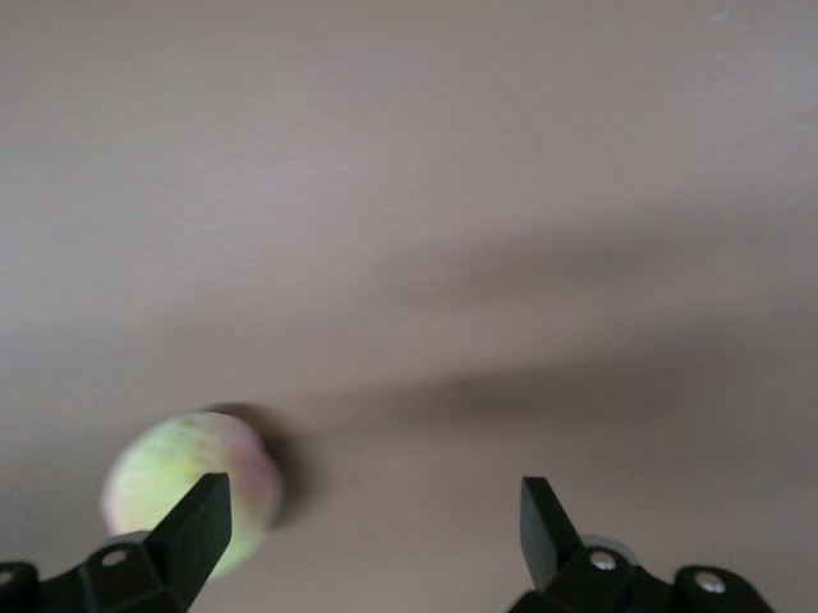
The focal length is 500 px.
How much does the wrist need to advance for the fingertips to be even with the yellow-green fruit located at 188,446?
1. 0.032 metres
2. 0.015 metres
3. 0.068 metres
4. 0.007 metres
3

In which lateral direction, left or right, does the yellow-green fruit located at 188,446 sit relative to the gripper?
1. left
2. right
1

